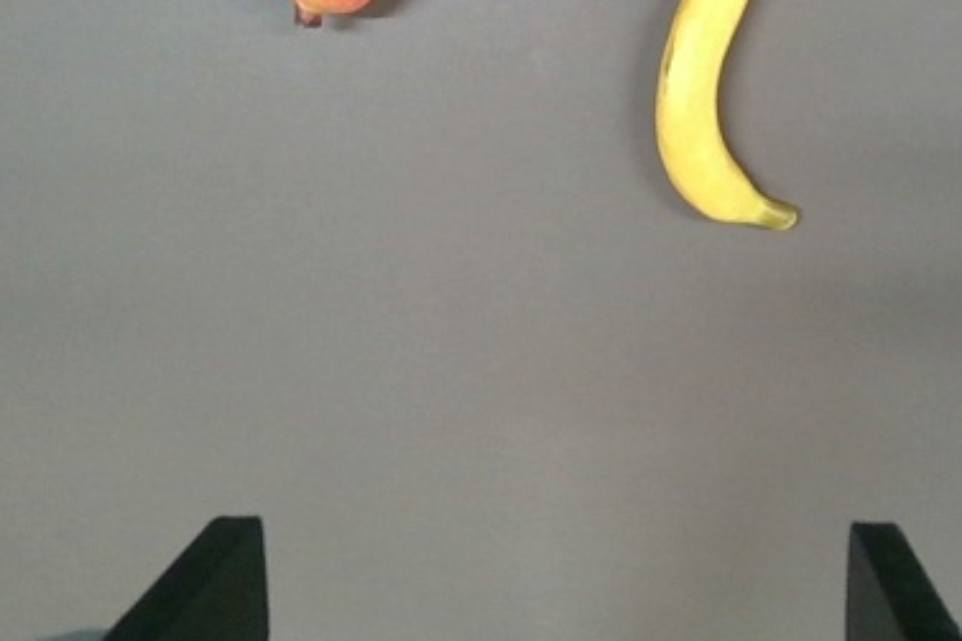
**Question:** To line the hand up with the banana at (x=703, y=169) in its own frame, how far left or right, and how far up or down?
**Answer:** 6.1 cm right, 4.2 cm up.

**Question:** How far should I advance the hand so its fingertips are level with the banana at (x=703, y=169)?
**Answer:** 44.0 cm.

